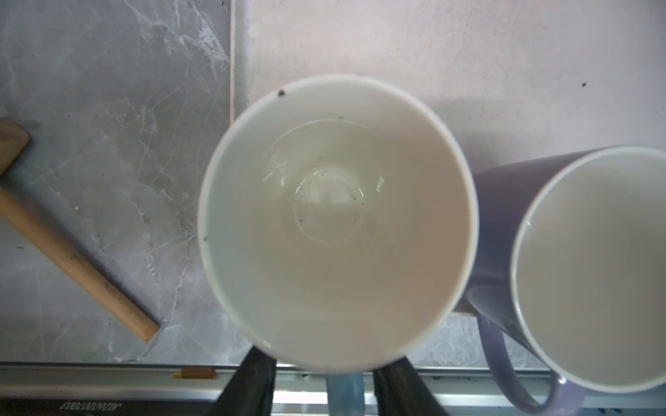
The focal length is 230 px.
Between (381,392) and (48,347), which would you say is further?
(48,347)

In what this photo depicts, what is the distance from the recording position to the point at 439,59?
16.7 cm

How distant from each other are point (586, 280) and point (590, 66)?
0.475ft

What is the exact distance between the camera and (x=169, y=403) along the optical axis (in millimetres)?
185

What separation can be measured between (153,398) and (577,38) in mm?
406

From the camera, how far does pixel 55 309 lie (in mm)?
181

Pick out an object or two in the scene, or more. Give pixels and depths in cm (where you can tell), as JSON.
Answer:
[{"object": "light blue cup", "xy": [335, 222]}, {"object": "lavender cup", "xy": [590, 269], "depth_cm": 12.8}]

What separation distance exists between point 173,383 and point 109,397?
0.050m

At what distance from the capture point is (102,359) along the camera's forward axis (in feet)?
0.599

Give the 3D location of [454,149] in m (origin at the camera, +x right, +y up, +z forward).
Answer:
(0.037, 0.015, 0.067)

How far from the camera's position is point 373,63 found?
167 mm

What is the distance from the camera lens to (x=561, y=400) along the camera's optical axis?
0.103 m

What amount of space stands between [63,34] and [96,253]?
6.03 inches

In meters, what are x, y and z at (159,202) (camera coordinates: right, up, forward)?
(-0.125, 0.000, 0.176)

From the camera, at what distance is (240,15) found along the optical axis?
16.2 cm

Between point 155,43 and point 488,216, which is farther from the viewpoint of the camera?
point 155,43

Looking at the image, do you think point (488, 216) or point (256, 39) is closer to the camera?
point (488, 216)

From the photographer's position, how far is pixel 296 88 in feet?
0.215
